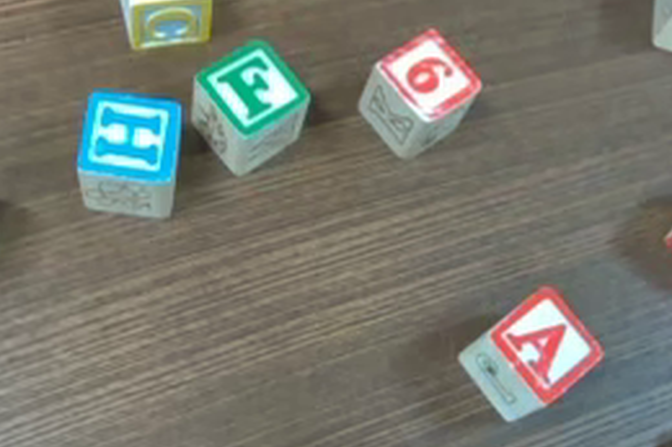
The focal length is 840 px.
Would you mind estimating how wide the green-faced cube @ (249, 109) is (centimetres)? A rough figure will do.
For the green-faced cube @ (249, 109), the width is 4 centimetres.

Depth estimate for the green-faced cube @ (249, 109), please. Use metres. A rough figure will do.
Relative to the camera, the green-faced cube @ (249, 109) sits at a depth of 0.28 metres.

